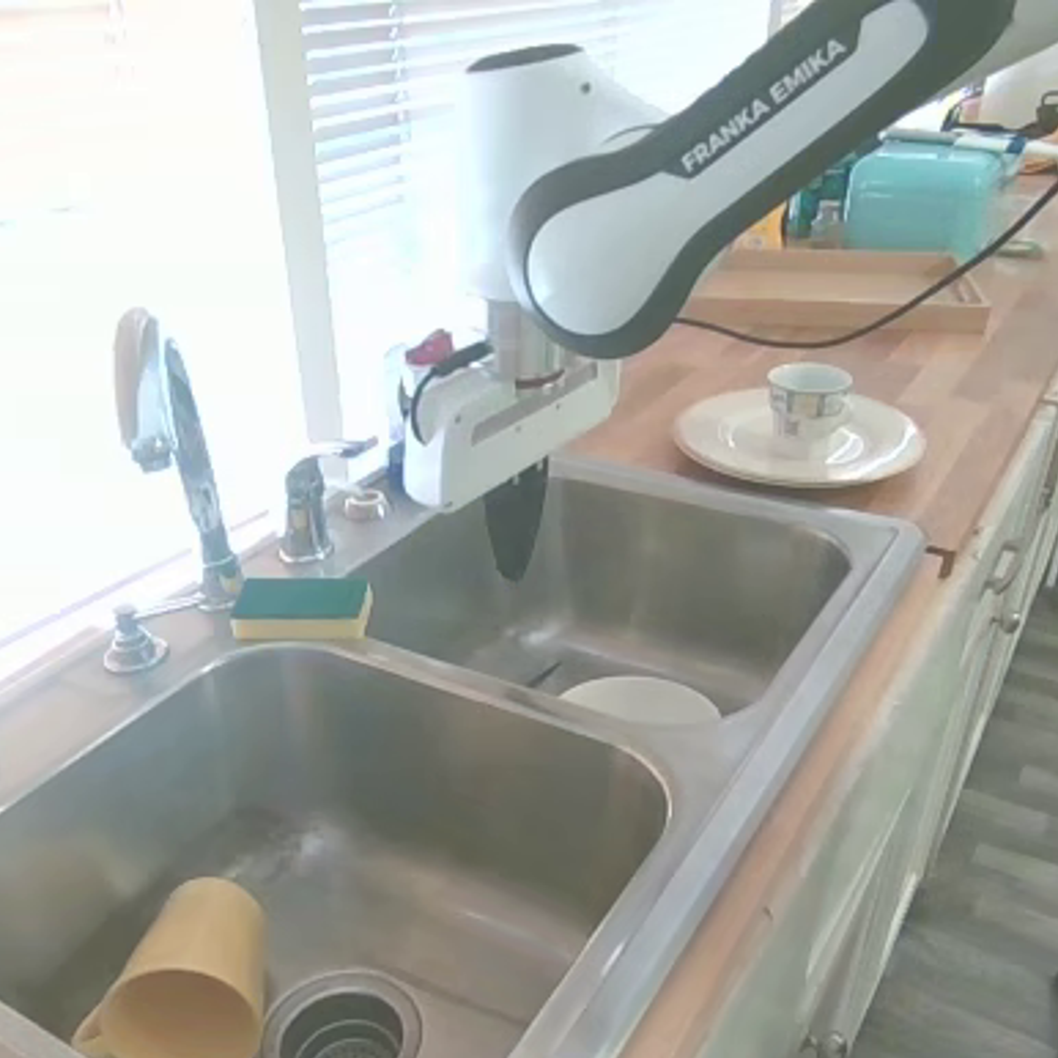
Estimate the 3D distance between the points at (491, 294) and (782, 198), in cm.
20.4
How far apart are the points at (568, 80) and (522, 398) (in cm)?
19.0
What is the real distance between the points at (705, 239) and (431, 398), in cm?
20.4
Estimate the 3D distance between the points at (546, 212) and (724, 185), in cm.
8.6
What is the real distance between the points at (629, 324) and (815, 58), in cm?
13.8
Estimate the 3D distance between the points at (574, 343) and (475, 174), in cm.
13.5
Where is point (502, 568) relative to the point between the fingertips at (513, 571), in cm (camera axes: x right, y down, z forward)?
-0.8, -0.2, -0.6
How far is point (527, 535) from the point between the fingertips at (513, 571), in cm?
3.7
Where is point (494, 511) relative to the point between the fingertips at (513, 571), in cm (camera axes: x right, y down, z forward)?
-1.4, -4.0, -4.4
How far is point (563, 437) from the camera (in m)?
0.76
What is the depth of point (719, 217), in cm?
50.1
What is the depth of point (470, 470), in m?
0.69
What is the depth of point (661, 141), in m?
0.50
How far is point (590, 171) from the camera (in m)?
0.51
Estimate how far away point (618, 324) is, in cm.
53.9
